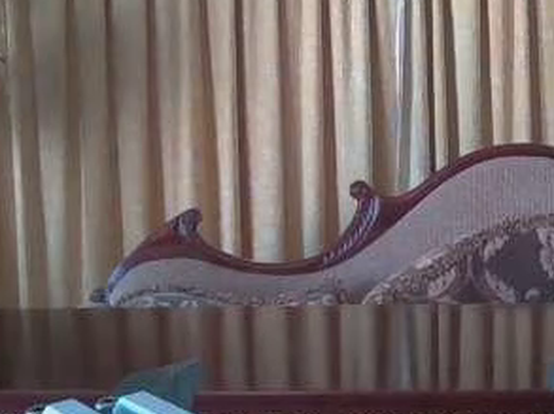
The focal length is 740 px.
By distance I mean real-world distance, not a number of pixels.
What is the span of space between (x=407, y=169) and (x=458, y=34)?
0.562m

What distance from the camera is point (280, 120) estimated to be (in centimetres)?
294.5

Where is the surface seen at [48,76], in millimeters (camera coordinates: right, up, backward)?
(-915, 528, -3067)

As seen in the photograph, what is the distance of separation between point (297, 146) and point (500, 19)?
3.071ft

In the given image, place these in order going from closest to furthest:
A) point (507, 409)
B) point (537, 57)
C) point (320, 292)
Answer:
point (507, 409)
point (320, 292)
point (537, 57)

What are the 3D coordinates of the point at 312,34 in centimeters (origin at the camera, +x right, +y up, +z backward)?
(14.5, 67.3, -288.5)

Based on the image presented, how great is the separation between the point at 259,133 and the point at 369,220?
73.1cm

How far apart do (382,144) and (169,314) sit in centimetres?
183.6

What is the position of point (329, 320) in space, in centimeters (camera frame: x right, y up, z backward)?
(8.2, -17.1, -111.5)

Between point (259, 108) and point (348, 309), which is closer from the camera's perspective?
point (348, 309)

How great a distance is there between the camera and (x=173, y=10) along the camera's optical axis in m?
2.979

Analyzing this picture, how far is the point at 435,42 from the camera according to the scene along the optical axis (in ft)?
9.302

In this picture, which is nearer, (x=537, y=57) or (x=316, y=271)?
(x=316, y=271)

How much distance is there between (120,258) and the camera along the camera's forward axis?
3.079 metres

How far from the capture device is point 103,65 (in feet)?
9.957

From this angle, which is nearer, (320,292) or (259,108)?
(320,292)

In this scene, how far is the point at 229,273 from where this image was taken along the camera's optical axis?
2411mm

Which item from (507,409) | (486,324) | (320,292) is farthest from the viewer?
(320,292)

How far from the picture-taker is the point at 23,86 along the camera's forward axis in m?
3.083

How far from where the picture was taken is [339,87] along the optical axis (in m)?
2.890

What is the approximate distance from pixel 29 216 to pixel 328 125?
127.1 centimetres

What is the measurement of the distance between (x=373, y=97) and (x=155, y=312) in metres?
1.852

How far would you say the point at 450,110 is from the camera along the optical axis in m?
2.885
